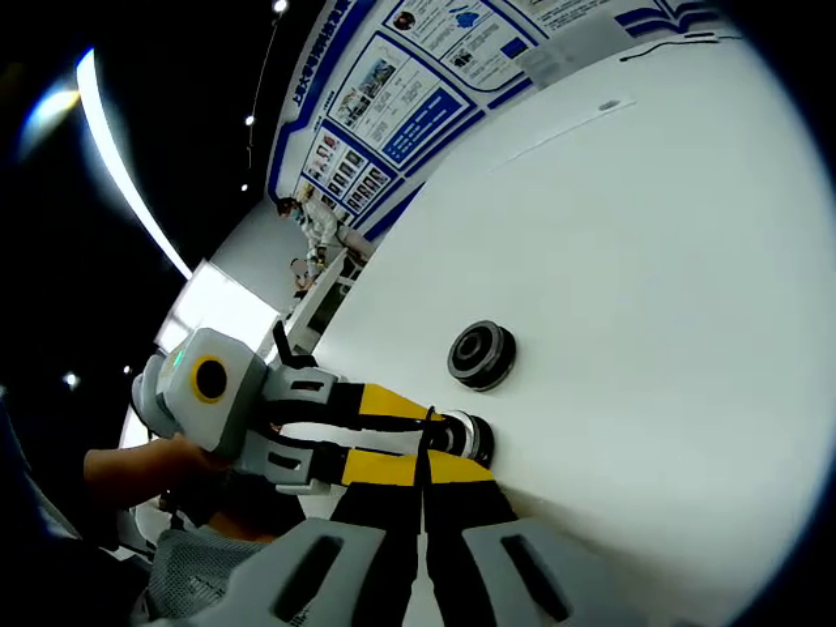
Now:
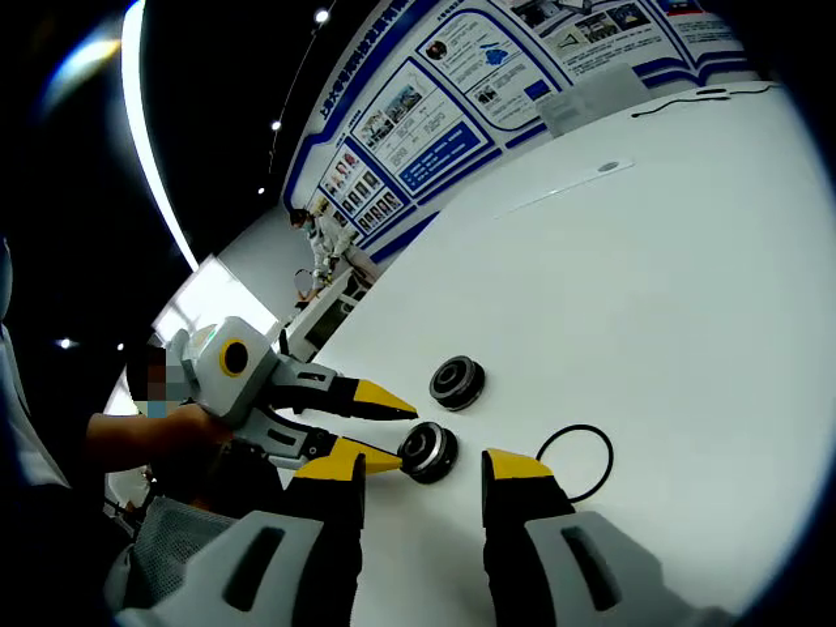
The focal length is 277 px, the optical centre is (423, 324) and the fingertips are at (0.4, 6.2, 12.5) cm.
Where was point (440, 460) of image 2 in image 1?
[476, 457]
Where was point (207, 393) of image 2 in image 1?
[187, 427]
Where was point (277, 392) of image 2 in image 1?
[271, 408]
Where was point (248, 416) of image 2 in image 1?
[243, 440]
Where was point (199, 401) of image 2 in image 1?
[184, 434]
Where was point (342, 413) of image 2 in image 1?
[351, 426]
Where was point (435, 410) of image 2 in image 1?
[460, 393]
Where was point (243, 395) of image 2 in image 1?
[231, 420]
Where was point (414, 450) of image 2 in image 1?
[441, 448]
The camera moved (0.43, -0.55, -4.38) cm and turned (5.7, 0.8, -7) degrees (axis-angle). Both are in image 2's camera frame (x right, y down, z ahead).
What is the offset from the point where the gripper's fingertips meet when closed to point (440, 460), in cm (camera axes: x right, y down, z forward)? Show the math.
In image 1: (476, 457)
Lens distortion: small
Without the rotation = (476, 457) rotated by (-5.7, -0.8, 7) degrees = (456, 498)
Parallax in y = 498 - 460 = 38 px
Pixels from centre = 498 - 324 = 174 px
Depth = (focal length * move down - pixels from centre * move ahead) / parallax = (277 * (-0.55) - 174 * (-4.38)) / 38 = (-152.35 - (-762.12)) / 38 = 609.77 / 38 = 16.0 cm
Right of the camera ≈ 1.1 cm
Down from the camera ≈ 8.6 cm
Offset = (right, down, depth) - fingertips = (1.1, 8.6, 16.0) - (0.4, 6.2, 12.5) = (0.7, 2.4, 3.5) cm
Between the fingers? no
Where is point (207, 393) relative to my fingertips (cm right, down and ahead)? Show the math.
In image 1: (187, 427)
Lens distortion: too large to triangulate
Depth by eye ≈ 14.3 cm
Right of the camera ≈ -14.9 cm
Down from the camera ≈ 4.8 cm
Offset = (right, down, depth) - fingertips = (-14.9, 4.8, 14.3) - (0.4, 6.2, 12.5) = (-15.3, -1.4, 1.8) cm
Between the fingers? no
